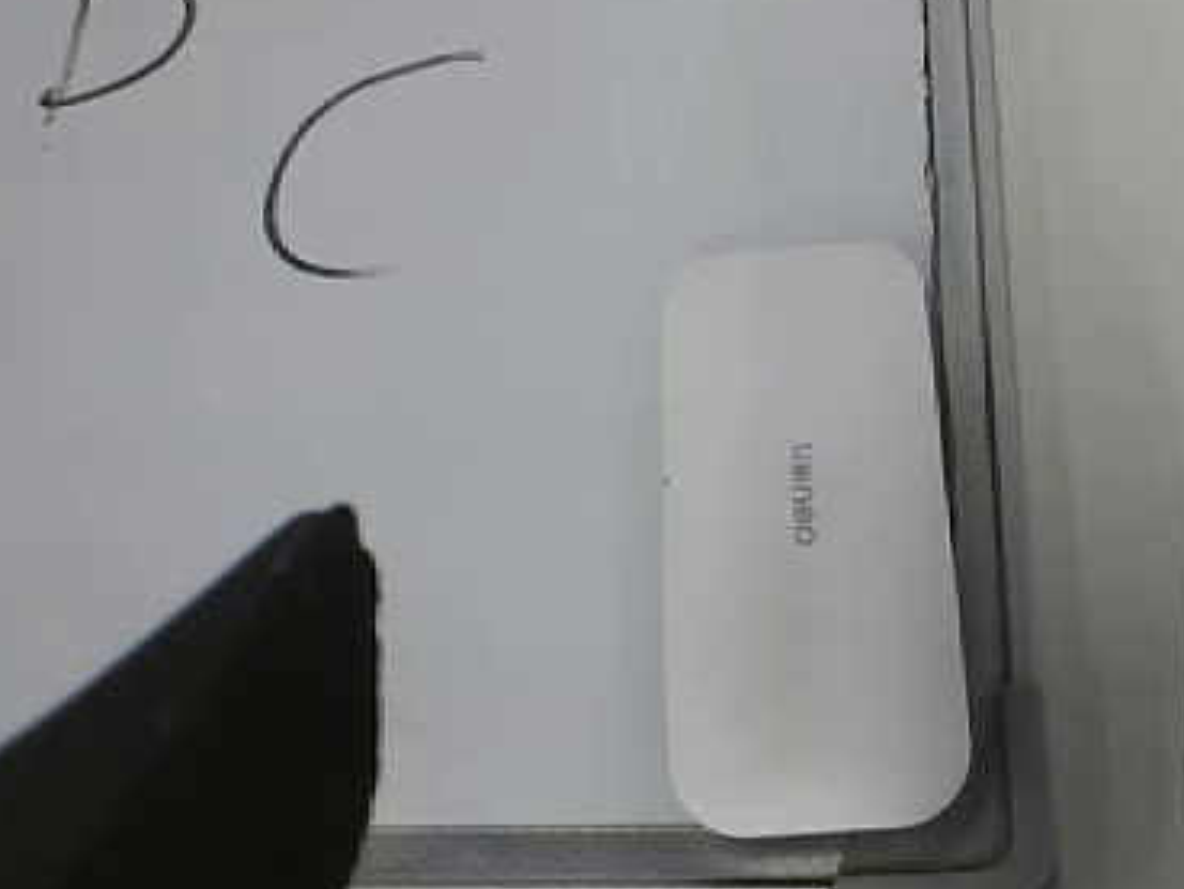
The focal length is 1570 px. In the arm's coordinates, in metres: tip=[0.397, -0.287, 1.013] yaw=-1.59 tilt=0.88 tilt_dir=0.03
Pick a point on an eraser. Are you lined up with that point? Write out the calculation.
Eraser: pixel (813, 537)
Going straight down, the gripper lands at: (831, 874)
Gap right in the picture ≈ -0.001 m
Gap up in the picture ≈ 0.068 m
Picture right, in the arm's axes = (cos(yaw), sin(yaw)) = (cos(-1.59), sin(-1.59)) = (-0.019, -1.000)
Picture up, in the arm's axes = (-sin(yaw), cos(yaw)) = (1.000, -0.019)
Move = gap right × picture right + gap up × picture up = -0.001 × (-0.019, -1.000) + 0.068 × (1.000, -0.019) = (0.068, 0.000) m
Goal = tip + move = (0.397, -0.287) + (0.068, 0.000) = (0.465, -0.287) m
Length of the move = √(0.068² + 0.000²) = 0.068 m
Lined up (within 0.02 m)? 0.068 ≥ 0.02, so no
